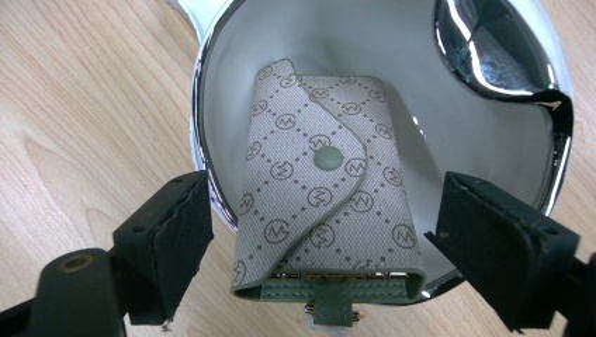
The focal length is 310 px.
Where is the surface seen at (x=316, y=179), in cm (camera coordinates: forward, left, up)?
(10.9, -0.7, -0.4)

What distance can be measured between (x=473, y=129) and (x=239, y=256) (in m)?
0.103

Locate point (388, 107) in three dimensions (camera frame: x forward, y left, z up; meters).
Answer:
(0.143, -0.043, 0.028)

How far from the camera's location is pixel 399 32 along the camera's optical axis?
13.3 centimetres

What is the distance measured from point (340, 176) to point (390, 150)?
28 mm

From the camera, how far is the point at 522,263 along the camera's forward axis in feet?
0.206

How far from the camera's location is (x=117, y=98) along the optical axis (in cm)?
18.9

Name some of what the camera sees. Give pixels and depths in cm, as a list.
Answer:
- white bowl [211, 90]: 12.0 cm
- patterned wallet [319, 190]: 10.6 cm

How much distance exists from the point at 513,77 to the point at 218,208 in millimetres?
107

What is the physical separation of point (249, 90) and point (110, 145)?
10.5cm

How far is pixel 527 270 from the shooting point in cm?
6.1

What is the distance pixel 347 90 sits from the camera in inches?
5.68

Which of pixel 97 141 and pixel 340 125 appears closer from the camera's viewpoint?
pixel 340 125

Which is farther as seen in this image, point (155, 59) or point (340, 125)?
point (155, 59)

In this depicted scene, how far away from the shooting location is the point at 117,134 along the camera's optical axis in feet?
0.620

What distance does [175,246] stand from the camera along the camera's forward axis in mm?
73

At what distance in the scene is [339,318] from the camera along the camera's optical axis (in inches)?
3.91
